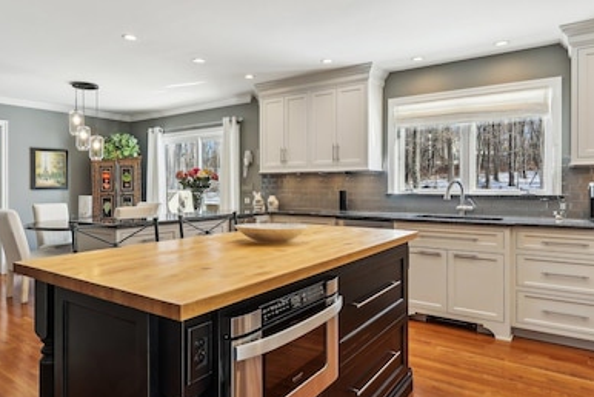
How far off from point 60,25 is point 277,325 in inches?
123

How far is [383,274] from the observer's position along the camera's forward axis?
89.6 inches

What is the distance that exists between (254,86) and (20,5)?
2856 millimetres

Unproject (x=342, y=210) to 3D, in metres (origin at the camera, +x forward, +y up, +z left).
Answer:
(4.95, -0.12, -0.51)

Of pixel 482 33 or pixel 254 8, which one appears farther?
pixel 482 33

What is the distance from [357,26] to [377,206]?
208 centimetres

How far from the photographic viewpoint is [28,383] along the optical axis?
2.63 metres

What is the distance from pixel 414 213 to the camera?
15.0ft

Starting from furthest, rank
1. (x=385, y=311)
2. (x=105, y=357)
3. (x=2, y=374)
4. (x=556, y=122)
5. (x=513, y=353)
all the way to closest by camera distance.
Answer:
(x=556, y=122), (x=513, y=353), (x=2, y=374), (x=385, y=311), (x=105, y=357)

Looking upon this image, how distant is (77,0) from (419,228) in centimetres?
318

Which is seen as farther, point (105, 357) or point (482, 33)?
point (482, 33)

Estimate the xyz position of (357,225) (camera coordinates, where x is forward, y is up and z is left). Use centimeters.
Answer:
(446, -26, -62)

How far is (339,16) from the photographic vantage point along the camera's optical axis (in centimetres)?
316

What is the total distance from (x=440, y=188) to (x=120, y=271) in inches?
145

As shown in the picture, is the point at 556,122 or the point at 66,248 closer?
the point at 556,122

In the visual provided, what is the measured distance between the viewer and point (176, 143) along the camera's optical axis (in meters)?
7.06

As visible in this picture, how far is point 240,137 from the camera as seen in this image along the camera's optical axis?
6.15m

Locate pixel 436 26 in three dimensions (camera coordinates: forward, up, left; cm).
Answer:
(339, 136, -110)

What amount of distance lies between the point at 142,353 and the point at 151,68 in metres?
4.00

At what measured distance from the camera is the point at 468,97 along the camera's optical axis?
4.27 m

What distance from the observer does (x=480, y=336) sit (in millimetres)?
3574

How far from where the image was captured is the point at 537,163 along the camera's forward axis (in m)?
3.97

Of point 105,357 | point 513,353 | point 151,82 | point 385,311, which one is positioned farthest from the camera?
point 151,82
